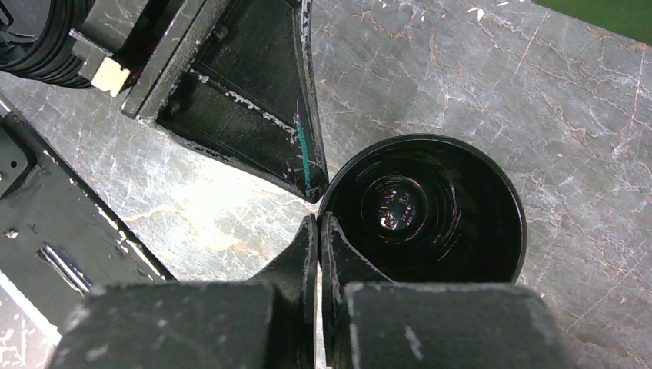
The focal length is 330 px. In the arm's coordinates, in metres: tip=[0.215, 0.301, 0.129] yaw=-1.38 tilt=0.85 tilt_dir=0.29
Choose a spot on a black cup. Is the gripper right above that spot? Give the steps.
Black cup: at (422, 201)
Going straight down, the gripper lands at: (339, 199)
Offset right in the picture ≈ 0.056 m
Offset up in the picture ≈ 0.004 m
Picture right, in the arm's axes = (cos(yaw), sin(yaw)) = (cos(-1.38), sin(-1.38)) = (0.190, -0.982)
Picture up, in the arm's axes = (-sin(yaw), cos(yaw)) = (0.982, 0.190)
Move = offset right × picture right + offset up × picture up = 0.056 × (0.190, -0.982) + 0.004 × (0.982, 0.190) = (0.015, -0.054) m
New position = tip + move = (0.215, 0.301) + (0.015, -0.054) = (0.230, 0.247) m
Distance to move = √(0.015² + (-0.054)²) = 0.056 m
Lined up (within 0.02 m)? 0.056 ≥ 0.02, so no
